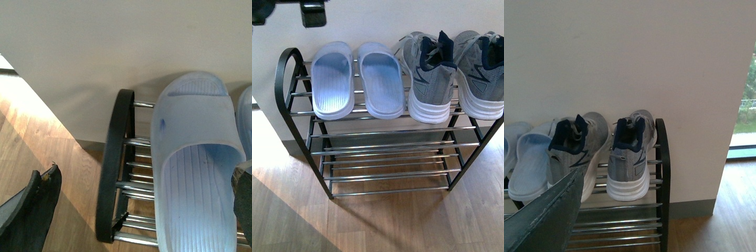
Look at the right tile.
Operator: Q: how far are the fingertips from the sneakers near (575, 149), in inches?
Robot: 13.8
